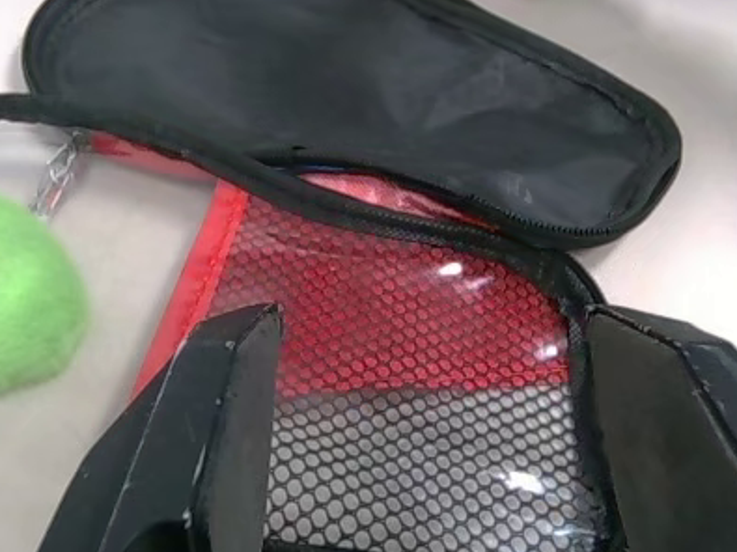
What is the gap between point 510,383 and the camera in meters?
0.188

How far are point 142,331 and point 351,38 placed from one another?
16.0cm

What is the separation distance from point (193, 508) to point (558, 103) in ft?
0.798

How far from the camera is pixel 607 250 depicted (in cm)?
22.6

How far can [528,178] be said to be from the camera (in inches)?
9.00

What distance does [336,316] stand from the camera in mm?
195

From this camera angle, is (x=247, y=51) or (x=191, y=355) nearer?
(x=191, y=355)

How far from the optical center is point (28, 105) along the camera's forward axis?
9.38 inches

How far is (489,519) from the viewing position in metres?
0.157

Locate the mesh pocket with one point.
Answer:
(415, 392)

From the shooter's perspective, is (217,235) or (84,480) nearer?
(84,480)

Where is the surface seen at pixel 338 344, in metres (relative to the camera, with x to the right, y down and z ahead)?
(-0.007, 0.017, 0.189)

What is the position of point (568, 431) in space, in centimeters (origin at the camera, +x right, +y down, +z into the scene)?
(4.8, 3.7, 17.8)

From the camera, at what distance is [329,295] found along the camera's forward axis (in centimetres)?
20.0

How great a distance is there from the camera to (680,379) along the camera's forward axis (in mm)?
77

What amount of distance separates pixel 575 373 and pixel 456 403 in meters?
0.034

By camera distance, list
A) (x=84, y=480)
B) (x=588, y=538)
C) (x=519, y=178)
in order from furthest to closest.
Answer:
1. (x=519, y=178)
2. (x=588, y=538)
3. (x=84, y=480)
